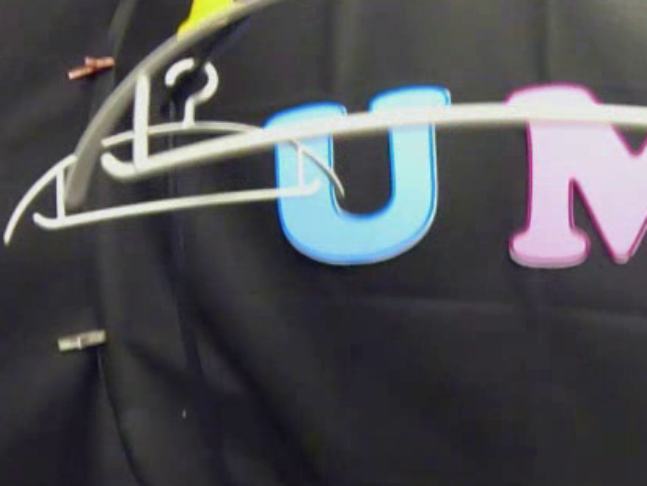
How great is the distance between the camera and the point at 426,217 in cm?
73.2

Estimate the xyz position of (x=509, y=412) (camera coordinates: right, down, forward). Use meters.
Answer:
(0.273, 0.283, 0.666)

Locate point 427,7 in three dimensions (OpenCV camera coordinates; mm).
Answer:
(126, -445, 733)

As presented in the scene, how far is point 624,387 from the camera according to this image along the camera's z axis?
0.583 metres

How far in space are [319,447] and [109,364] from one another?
54.5cm

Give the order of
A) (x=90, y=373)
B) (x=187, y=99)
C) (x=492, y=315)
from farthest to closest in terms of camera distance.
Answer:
(x=90, y=373) → (x=492, y=315) → (x=187, y=99)

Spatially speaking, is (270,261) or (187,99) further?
(270,261)

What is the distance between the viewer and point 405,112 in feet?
0.692

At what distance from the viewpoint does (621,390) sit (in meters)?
0.584

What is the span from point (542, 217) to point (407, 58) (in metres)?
0.355

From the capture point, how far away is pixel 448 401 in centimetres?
71.6

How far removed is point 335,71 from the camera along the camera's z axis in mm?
799

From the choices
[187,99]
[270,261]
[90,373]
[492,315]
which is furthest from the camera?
[90,373]

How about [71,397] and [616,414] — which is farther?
[71,397]

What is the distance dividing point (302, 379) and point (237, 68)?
2.144ft

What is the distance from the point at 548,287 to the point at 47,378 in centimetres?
104.2

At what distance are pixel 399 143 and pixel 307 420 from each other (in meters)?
0.557

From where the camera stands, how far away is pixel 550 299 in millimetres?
645

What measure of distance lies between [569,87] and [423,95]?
0.211m

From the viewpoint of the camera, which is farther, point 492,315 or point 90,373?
point 90,373

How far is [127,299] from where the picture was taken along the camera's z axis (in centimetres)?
102.3

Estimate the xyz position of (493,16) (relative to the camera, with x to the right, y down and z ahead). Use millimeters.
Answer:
(219, -416, 688)

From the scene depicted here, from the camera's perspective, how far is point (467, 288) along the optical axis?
27.79 inches
